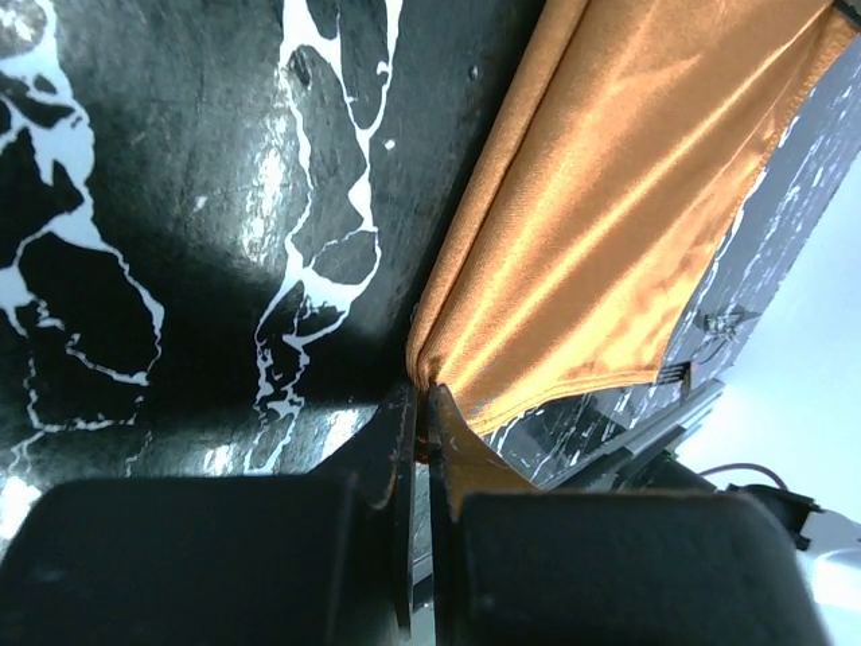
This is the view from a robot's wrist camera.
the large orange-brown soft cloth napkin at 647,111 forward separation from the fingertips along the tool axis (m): 0.085
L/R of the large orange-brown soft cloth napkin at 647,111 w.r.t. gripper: right
